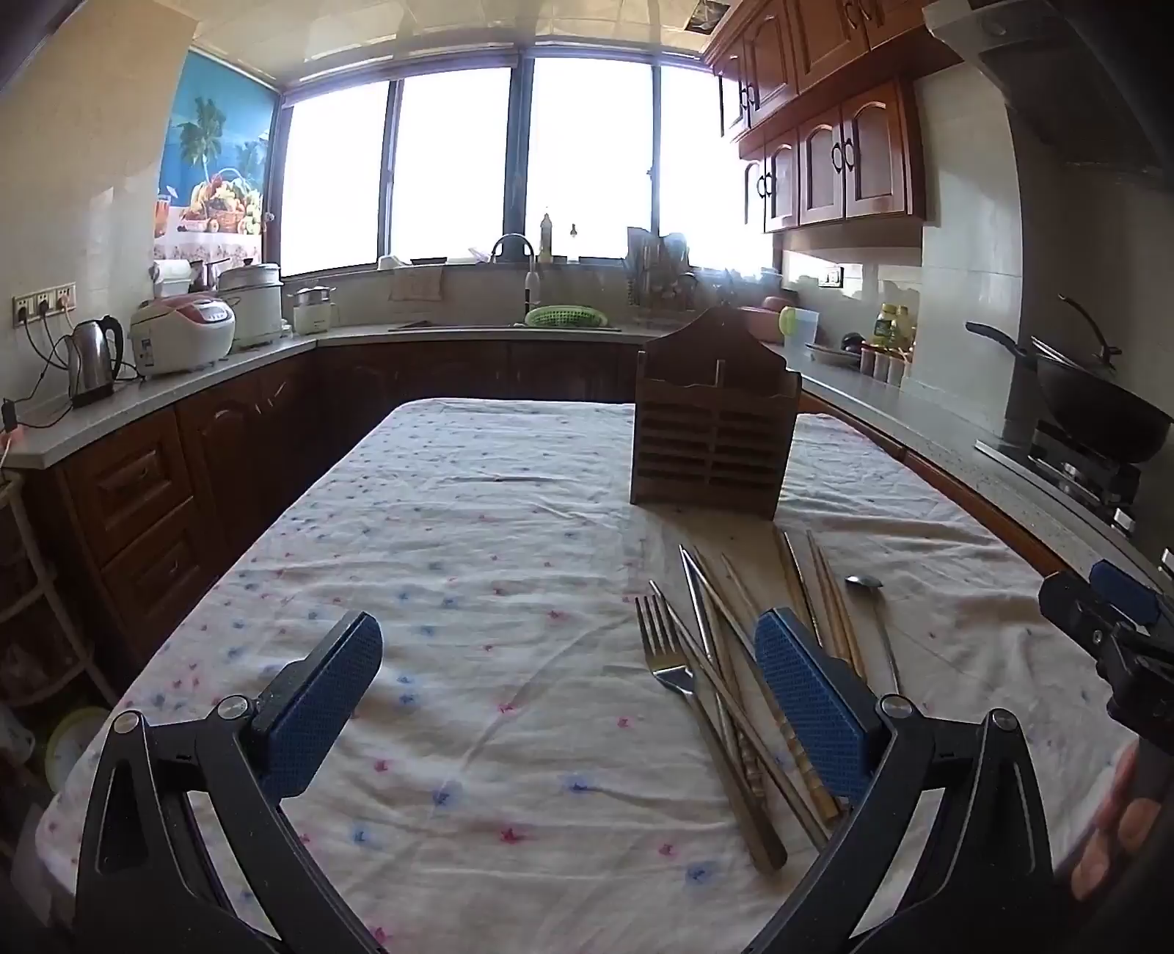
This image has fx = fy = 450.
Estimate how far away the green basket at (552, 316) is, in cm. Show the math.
True size ≈ 28.1 cm
Opposite edges: (525, 316), (605, 316)
Apparent size = 605 - 525 = 80 px
Depth = focal length × true size / apparent size = 450 × 28.1 / 80 = 158.1 cm
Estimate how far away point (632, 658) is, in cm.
23.7
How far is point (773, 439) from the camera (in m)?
0.37
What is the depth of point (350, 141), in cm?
164.2
